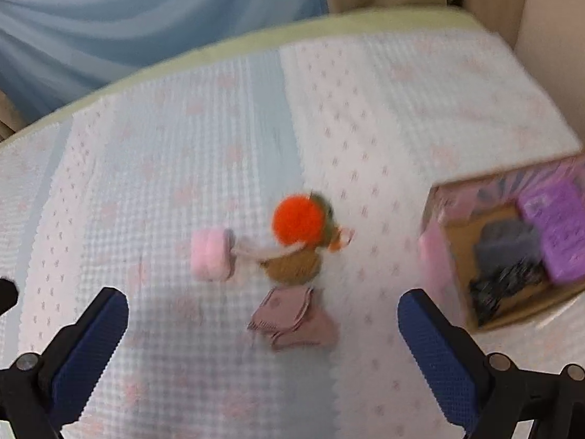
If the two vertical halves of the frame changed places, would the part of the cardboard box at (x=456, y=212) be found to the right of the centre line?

no

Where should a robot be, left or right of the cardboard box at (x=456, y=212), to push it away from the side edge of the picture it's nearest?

right

